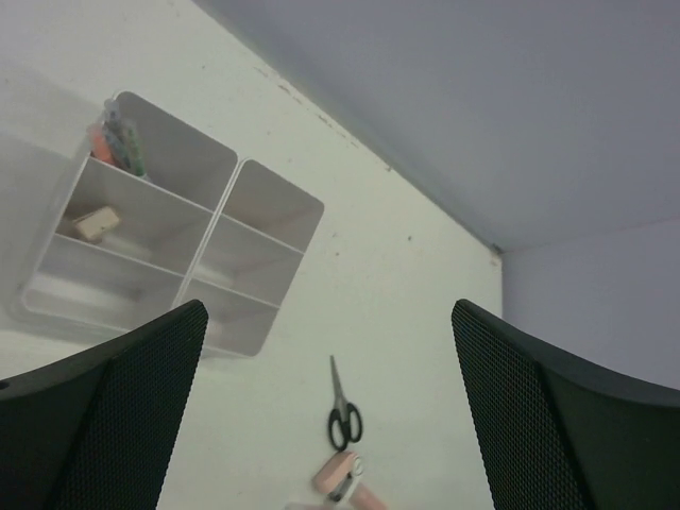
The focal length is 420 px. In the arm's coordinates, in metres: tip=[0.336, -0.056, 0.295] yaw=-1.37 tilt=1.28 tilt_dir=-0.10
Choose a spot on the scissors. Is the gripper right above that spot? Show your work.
Scissors: at (341, 425)
Going straight down, the gripper lands at: (84, 364)
Offset right in the picture: about 0.304 m
Offset up in the picture: about -0.061 m
Picture right, in the arm's axes = (cos(yaw), sin(yaw)) = (cos(-1.37), sin(-1.37)) = (0.199, -0.980)
Picture up, in the arm's axes = (-sin(yaw), cos(yaw)) = (0.980, 0.199)
Move = offset right * picture right + offset up * picture up = 0.304 * (0.199, -0.980) + (-0.061) * (0.980, 0.199) = (0.001, -0.310) m
New position = tip + move = (0.336, -0.056) + (0.001, -0.310) = (0.337, -0.366) m
Distance to move = sqrt(0.001^2 + (-0.310)^2) = 0.310 m
Lined up (within 0.02 m)? 0.310 >= 0.02, so no
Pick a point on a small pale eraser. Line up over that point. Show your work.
Small pale eraser: at (96, 223)
Going straight down, the gripper lands at: (84, 364)
Offset right in the picture: about -0.025 m (measured parallel to the ground, though from here the point appears right of the landing spot)
Offset up in the picture: about 0.102 m
Picture right, in the arm's axes = (cos(yaw), sin(yaw)) = (cos(-1.37), sin(-1.37)) = (0.199, -0.980)
Picture up, in the arm's axes = (-sin(yaw), cos(yaw)) = (0.980, 0.199)
Move = offset right * picture right + offset up * picture up = -0.025 * (0.199, -0.980) + 0.102 * (0.980, 0.199) = (0.095, 0.045) m
New position = tip + move = (0.336, -0.056) + (0.095, 0.045) = (0.431, -0.011) m
Distance to move = sqrt(0.095^2 + 0.045^2) = 0.105 m
Lined up before moving (within 0.02 m)? 0.105 >= 0.02, so no
